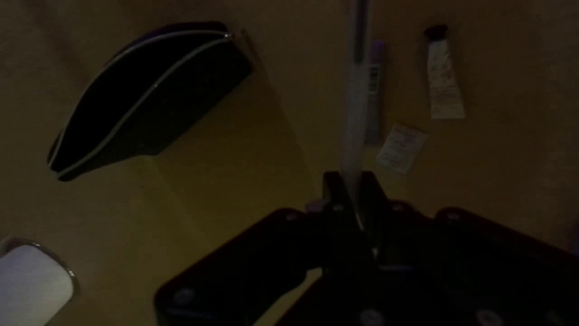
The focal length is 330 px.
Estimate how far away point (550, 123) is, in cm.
27.6
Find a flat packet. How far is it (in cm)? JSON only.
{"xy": [401, 148], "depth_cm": 31.7}
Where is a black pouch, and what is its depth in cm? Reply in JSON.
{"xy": [195, 97], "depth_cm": 28.4}
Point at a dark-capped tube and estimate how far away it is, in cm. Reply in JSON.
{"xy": [446, 85], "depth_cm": 28.3}
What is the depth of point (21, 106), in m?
0.437
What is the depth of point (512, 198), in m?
0.312
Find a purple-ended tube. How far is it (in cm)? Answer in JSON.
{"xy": [373, 106], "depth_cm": 29.7}
